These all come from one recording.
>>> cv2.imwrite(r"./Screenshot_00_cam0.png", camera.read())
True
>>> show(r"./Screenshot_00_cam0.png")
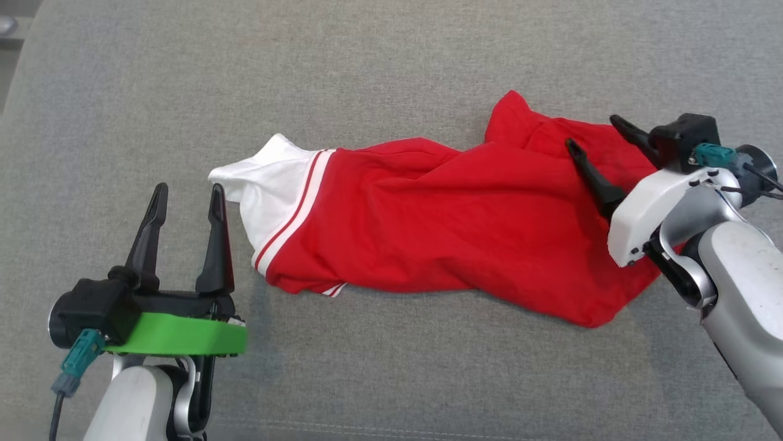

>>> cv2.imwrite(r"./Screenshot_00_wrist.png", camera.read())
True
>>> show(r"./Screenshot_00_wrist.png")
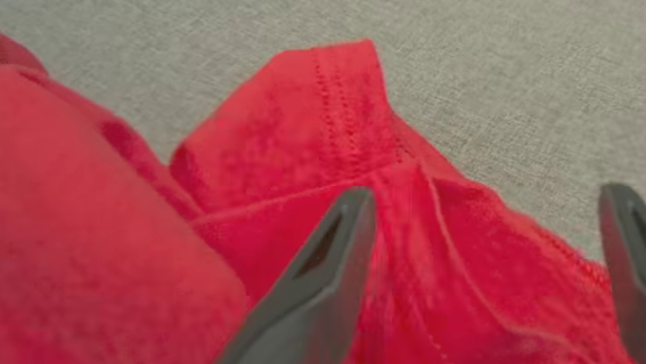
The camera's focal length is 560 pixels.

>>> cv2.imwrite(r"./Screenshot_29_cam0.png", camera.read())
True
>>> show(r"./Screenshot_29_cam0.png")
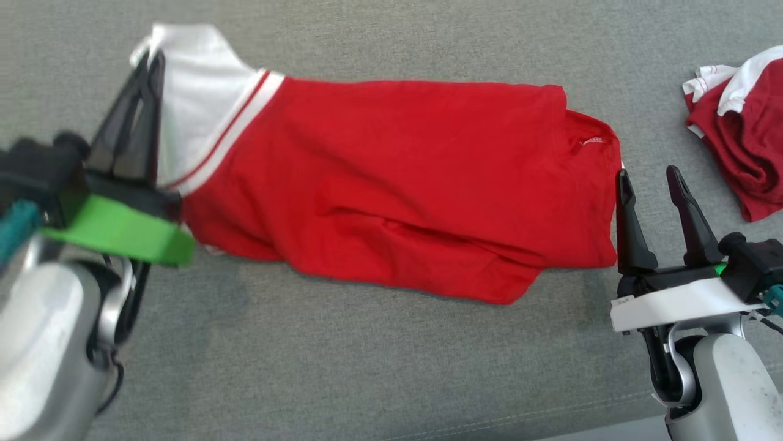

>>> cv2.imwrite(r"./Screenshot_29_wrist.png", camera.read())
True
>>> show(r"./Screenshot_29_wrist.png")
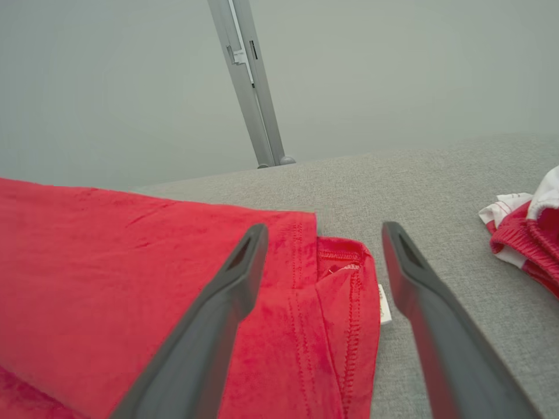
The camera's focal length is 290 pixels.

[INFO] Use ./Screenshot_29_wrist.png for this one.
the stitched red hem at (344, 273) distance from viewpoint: 7.2 in
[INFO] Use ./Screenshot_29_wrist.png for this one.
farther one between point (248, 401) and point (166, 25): point (166, 25)
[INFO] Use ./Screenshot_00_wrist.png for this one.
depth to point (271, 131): 6.4 in
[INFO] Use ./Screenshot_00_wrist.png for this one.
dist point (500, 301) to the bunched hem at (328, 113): 2.7 in
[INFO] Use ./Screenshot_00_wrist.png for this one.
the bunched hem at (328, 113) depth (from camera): 6.4 in
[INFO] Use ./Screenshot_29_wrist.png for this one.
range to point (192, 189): 15.5 in
